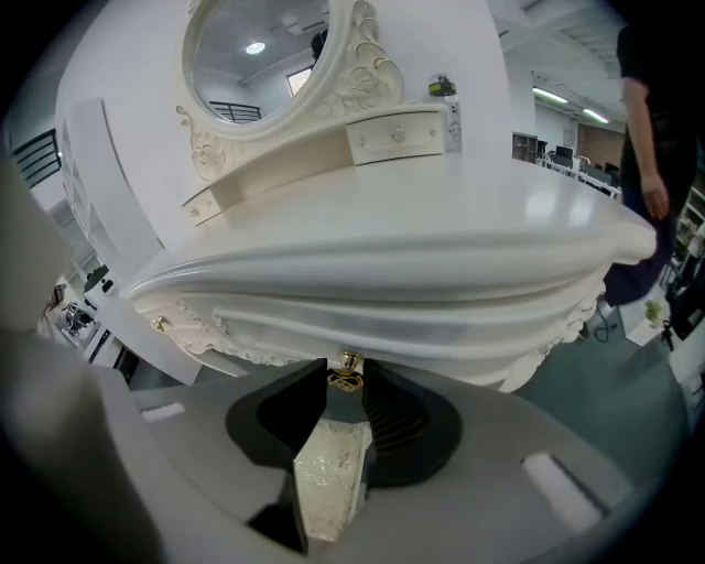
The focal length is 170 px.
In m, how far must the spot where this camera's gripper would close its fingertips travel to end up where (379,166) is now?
0.260

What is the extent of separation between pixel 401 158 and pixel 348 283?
30.0cm

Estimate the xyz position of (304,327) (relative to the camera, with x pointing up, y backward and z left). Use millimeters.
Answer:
(-30, -102, 28)

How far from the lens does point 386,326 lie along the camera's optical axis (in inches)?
3.36

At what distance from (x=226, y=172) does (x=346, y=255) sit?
45.2 centimetres

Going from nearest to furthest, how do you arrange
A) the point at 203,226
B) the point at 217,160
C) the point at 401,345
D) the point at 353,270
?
1. the point at 353,270
2. the point at 401,345
3. the point at 203,226
4. the point at 217,160

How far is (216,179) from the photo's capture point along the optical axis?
0.310m

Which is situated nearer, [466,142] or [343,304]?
[343,304]

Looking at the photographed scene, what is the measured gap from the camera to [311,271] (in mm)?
64

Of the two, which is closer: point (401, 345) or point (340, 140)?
point (401, 345)

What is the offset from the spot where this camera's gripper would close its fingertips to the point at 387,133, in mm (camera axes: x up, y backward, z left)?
(299, -117, -71)

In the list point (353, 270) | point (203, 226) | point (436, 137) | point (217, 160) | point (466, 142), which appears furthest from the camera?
point (217, 160)

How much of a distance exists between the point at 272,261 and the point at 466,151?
45.6 cm

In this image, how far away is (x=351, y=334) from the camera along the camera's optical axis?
0.316 ft

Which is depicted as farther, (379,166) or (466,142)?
(466,142)

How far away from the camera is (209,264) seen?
9.0 cm

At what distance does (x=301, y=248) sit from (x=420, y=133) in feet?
1.018

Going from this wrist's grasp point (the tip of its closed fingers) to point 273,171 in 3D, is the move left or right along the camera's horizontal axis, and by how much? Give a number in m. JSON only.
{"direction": "left", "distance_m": 0.191}

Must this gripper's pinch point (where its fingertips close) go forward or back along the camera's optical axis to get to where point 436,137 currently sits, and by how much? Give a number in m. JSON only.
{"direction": "forward", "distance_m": 0.109}

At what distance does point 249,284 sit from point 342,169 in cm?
29.9

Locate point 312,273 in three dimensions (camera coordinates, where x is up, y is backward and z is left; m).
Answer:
(0.002, -0.064, 0.014)

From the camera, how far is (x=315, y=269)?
63 millimetres

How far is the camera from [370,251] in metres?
0.055

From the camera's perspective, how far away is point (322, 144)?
29.1cm

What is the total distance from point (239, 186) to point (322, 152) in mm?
286

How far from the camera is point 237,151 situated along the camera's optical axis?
35.2 centimetres

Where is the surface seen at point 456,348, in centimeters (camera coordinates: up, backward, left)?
(-3.9, -8.2, -6.1)
